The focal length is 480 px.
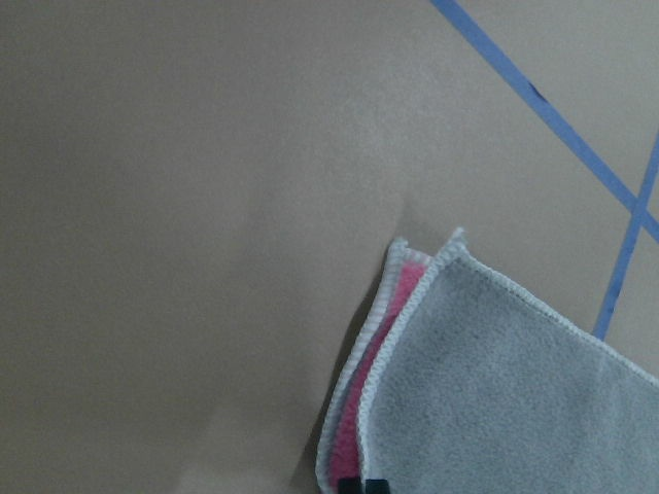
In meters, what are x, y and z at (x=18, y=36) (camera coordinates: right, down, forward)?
(-0.085, -0.058, 0.129)

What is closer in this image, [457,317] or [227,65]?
[227,65]

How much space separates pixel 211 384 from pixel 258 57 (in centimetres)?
11.0

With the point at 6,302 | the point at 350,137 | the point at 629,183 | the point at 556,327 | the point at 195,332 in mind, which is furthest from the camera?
the point at 629,183

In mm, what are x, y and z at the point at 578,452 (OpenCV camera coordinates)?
(116, 95, 223)

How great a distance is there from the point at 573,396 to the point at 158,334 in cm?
18.7

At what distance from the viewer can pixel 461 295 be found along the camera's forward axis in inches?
7.63

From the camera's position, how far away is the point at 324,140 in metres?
0.173

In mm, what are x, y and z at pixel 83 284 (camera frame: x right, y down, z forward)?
(-70, 10, 137)

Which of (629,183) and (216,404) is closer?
(216,404)

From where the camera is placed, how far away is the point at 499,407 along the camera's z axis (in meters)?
0.201

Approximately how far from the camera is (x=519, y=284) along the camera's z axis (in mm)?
216

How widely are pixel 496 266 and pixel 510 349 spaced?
1.42 inches

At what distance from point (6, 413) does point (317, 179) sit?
4.58 inches

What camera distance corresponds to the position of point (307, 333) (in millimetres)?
168

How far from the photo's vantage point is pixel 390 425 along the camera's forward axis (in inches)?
6.97

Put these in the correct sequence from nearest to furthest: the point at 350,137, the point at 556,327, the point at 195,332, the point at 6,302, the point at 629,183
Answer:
the point at 6,302, the point at 195,332, the point at 350,137, the point at 556,327, the point at 629,183

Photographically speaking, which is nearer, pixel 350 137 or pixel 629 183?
pixel 350 137

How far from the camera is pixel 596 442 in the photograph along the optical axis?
8.98 inches

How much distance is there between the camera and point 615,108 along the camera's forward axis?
25.5cm

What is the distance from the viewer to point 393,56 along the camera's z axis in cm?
18.8

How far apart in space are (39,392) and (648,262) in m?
0.293

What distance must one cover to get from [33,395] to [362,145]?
5.22 inches
